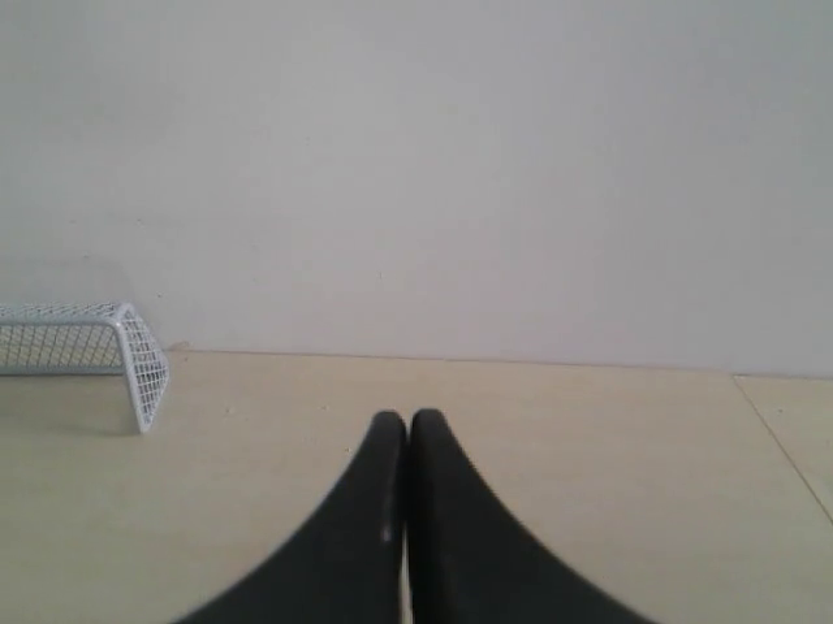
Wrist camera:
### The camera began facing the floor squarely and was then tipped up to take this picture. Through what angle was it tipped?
57 deg

